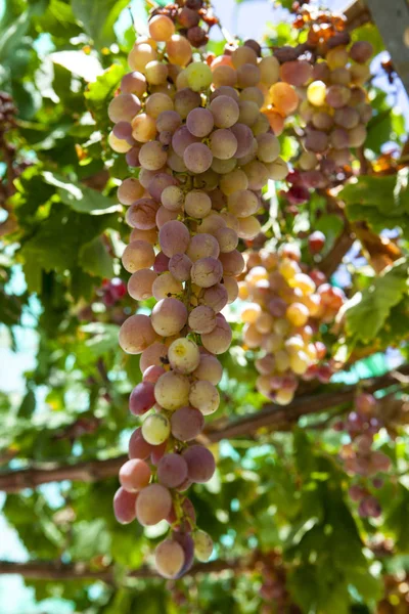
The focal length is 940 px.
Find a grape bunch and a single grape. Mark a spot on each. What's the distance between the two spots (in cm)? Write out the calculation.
Grape bunch: at (182, 259), depth ~ 46.5 cm
Single grape: at (172, 391), depth ~ 43.2 cm
Gap in the image plane ~ 6.2 cm
Depth gap = 46.5 - 43.2 = 3.3 cm
Distance = sqrt(gap in the image plane**2 + depth gap**2) = sqrt(6.2**2 + 3.3**2) = 7.0 cm
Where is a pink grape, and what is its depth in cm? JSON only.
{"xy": [152, 505], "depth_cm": 41.4}
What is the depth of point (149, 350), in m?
0.460
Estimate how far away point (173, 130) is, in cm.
52.7
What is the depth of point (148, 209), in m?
0.511
